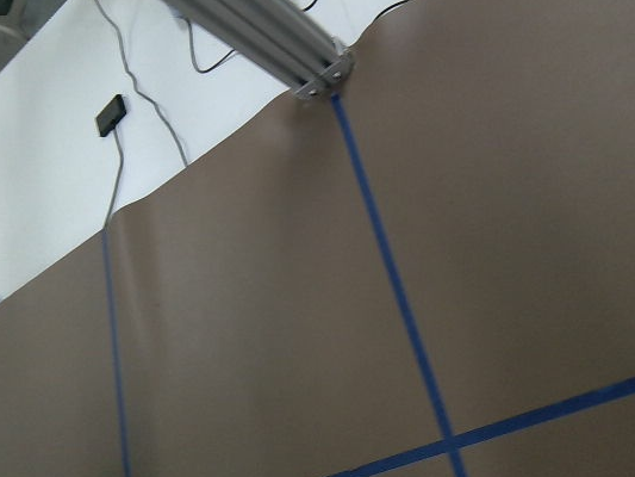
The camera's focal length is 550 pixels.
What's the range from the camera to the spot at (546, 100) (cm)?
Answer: 45.2 centimeters
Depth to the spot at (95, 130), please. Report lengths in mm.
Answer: 1053 millimeters
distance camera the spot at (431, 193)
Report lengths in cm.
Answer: 49.7 centimeters
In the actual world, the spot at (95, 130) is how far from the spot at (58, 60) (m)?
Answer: 0.268 meters
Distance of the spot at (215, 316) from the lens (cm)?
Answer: 62.6 centimeters
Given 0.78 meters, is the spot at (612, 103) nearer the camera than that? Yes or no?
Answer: yes
